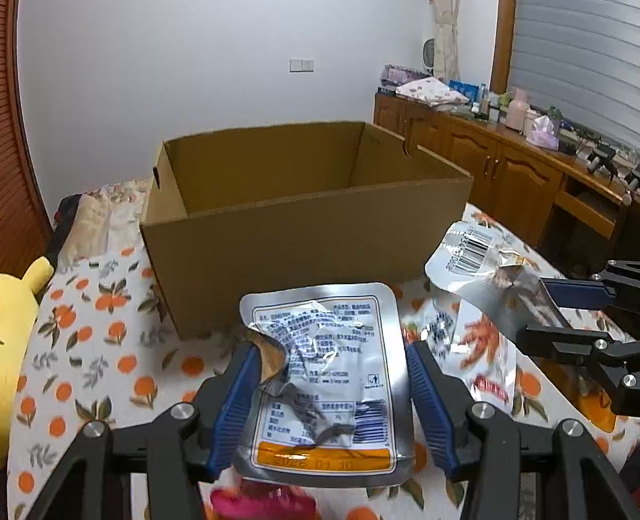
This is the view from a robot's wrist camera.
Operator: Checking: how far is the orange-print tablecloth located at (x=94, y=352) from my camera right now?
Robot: It's 24.2 cm away.
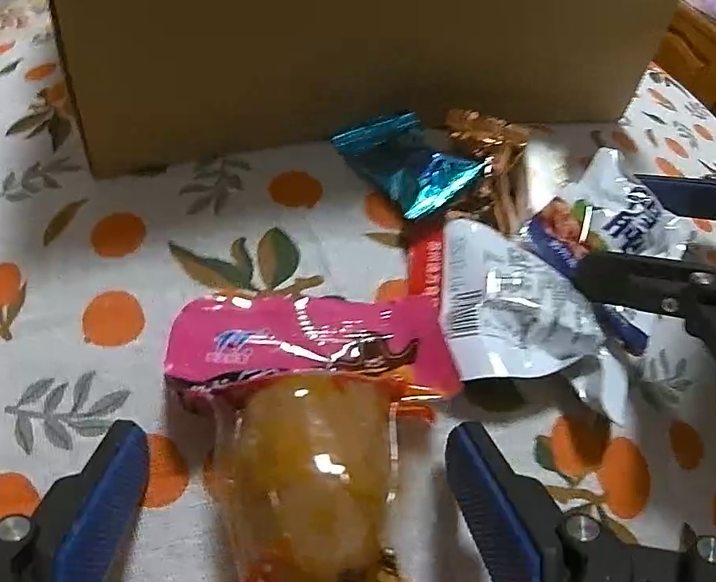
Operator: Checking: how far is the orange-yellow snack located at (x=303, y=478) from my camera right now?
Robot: It's 8.6 cm away.
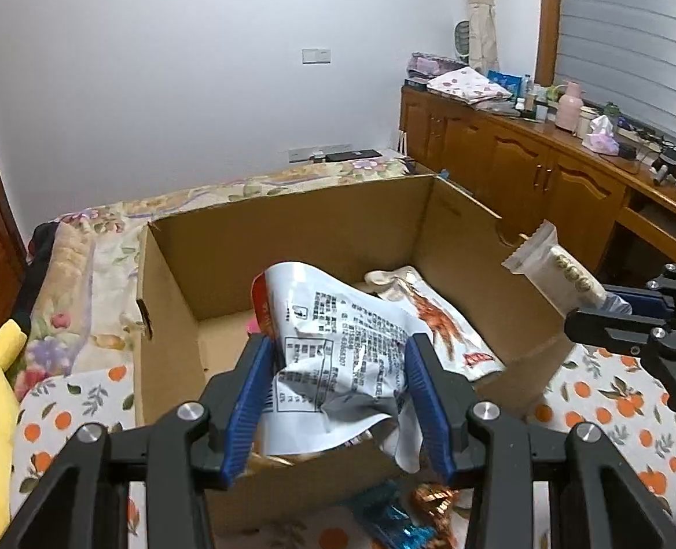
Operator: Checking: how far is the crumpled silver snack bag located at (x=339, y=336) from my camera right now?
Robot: It's 11.4 cm away.
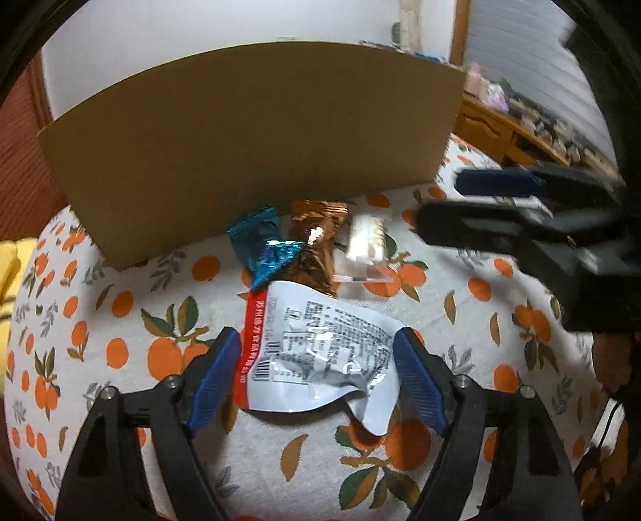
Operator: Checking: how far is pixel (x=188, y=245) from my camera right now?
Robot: It's 14.7 cm away.
